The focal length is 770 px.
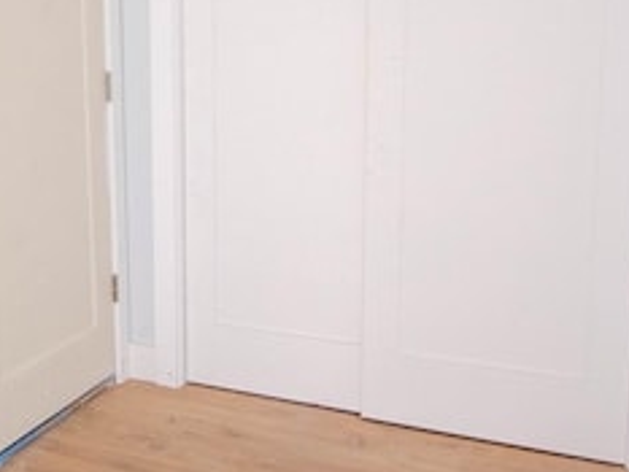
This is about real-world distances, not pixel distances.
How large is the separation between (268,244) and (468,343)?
0.70 meters

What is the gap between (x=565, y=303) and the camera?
2.52m

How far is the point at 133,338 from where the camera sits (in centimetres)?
289

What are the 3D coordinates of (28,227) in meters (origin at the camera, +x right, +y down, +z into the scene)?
(-0.89, -0.02, 2.27)

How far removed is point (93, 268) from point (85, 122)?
20.5 inches

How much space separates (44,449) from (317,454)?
84 cm

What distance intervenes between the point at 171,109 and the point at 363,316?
37.4 inches

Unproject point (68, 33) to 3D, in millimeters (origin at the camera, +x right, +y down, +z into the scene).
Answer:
(-795, -658, 2364)

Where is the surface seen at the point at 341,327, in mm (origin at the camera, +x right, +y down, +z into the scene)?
(63, 302, 2755)

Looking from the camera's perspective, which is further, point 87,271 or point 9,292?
point 87,271

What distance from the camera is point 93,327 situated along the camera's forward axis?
8.83 ft

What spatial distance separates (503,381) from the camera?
2.61 metres

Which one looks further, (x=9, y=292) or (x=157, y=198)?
(x=157, y=198)

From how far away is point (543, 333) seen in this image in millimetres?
2554

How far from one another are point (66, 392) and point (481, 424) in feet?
4.35

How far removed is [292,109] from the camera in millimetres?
2635

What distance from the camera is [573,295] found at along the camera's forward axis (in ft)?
8.23

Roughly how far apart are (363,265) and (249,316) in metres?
0.46

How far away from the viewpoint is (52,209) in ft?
7.82

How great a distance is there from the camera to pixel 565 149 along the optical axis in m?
2.42
